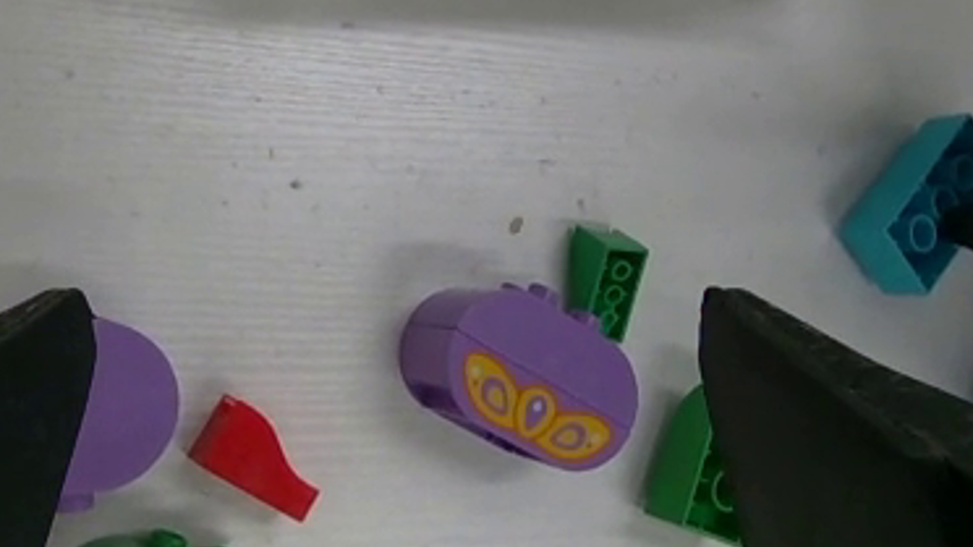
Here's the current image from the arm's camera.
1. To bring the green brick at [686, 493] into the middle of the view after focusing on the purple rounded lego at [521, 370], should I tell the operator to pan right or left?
Right
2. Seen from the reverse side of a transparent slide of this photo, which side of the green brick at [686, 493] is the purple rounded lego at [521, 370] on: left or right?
Right
